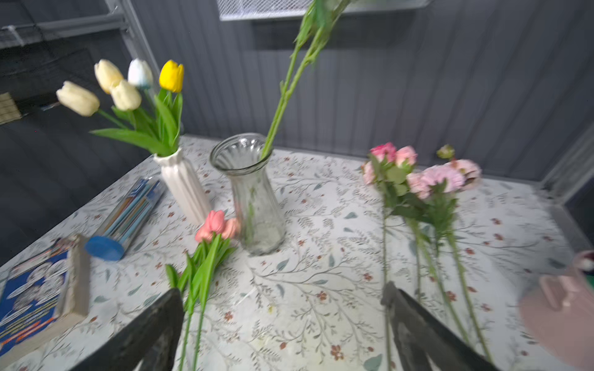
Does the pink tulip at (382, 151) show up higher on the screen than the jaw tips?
Yes
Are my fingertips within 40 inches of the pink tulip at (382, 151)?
Yes
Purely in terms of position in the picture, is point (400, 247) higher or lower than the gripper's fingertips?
Higher
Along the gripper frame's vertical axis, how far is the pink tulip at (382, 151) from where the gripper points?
2.5 inches down
